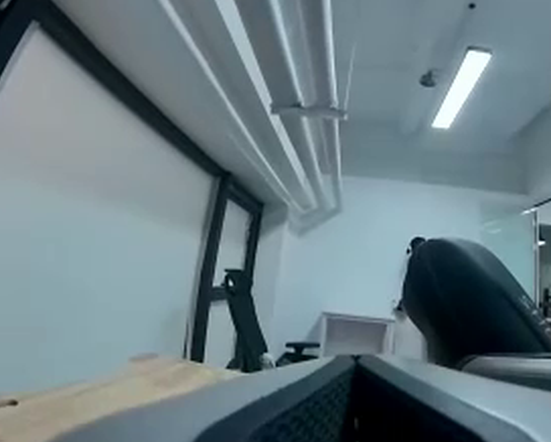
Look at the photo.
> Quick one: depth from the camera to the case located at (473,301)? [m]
~0.12m
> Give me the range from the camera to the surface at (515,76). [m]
~2.47m
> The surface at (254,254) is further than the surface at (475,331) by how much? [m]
~3.04m
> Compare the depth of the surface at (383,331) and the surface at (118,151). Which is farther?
the surface at (383,331)
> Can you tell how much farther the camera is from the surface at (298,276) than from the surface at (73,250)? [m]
~2.67m
